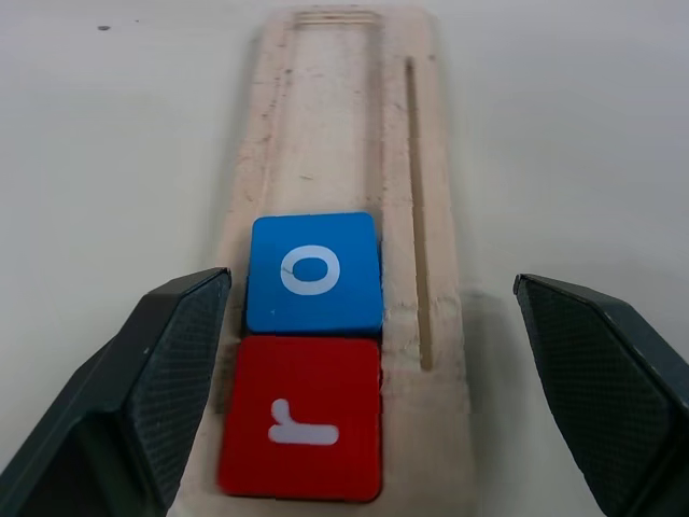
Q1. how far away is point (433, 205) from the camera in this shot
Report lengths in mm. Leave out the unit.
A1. 120

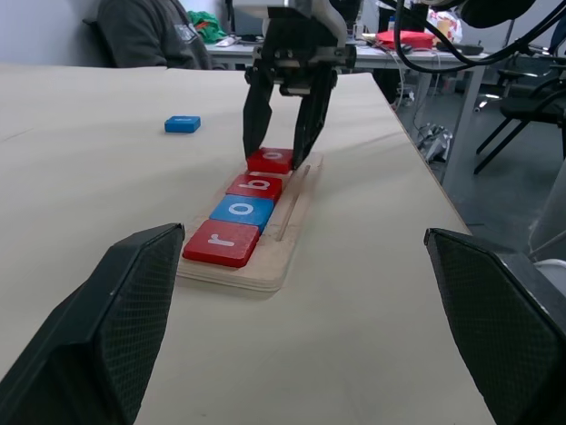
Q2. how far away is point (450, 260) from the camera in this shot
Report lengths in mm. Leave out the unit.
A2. 89

